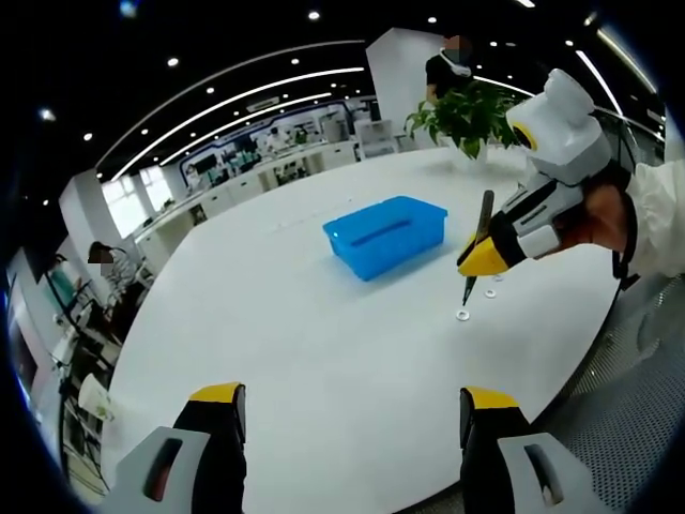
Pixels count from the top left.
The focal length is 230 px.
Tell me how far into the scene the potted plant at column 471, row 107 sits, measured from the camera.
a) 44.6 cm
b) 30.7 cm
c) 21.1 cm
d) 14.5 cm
a
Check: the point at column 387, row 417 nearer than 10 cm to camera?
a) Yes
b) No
b
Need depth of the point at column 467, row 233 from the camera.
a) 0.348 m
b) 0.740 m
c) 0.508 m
a
